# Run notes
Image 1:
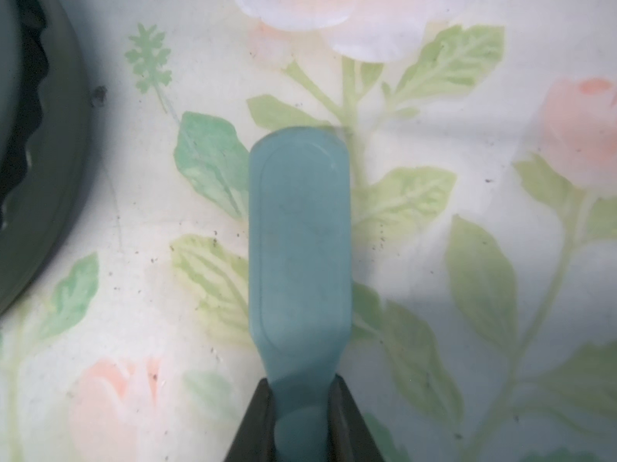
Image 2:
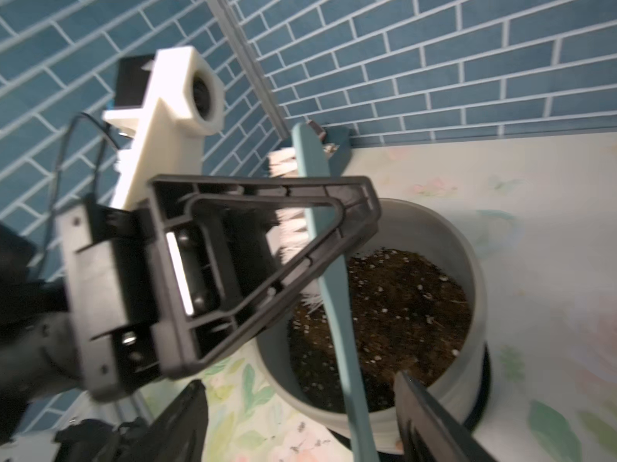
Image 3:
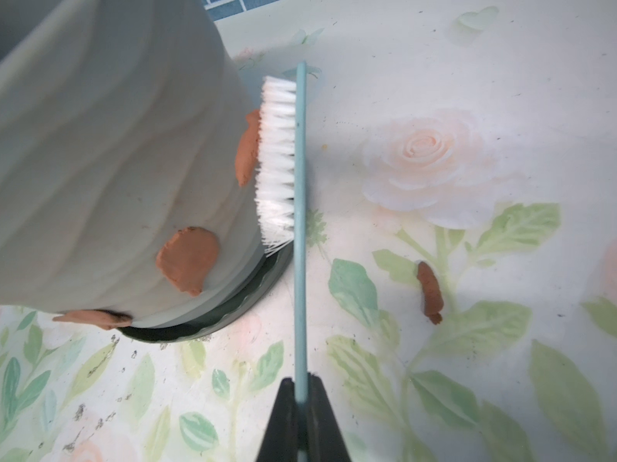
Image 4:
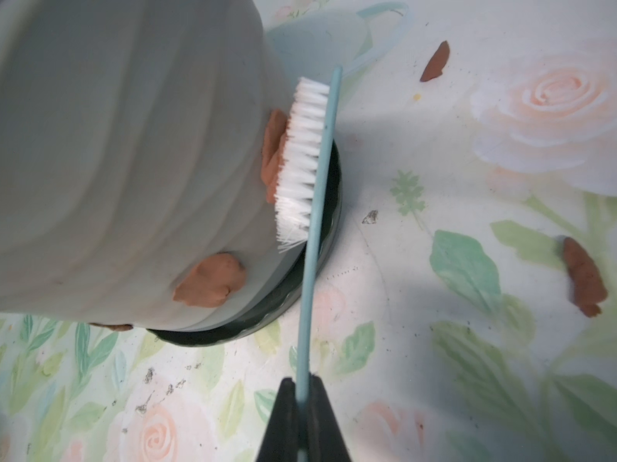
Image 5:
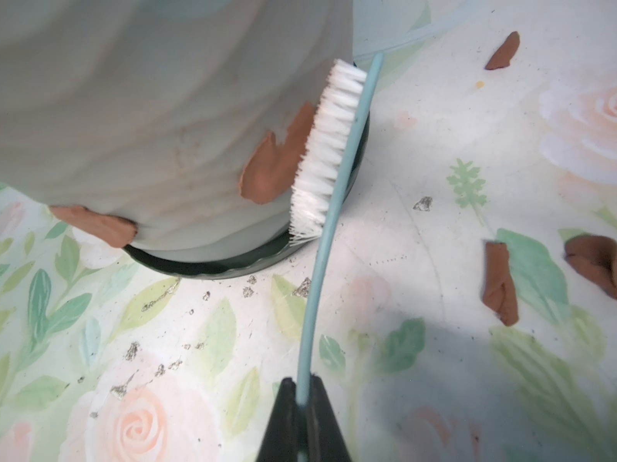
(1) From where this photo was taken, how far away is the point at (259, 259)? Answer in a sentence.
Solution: I'd say 16.5 cm.
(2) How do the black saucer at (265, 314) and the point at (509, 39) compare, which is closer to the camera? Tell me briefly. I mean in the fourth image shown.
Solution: Closer: the black saucer at (265, 314)
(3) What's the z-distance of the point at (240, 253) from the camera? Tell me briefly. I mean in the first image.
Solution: About 10.7 cm.
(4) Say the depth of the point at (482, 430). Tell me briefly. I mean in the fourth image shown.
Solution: Looks like 13.3 cm.
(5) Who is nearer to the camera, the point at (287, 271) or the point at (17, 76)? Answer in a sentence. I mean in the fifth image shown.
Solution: The point at (17, 76) is closer.
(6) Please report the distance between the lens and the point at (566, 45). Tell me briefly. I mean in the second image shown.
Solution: About 42.5 cm.
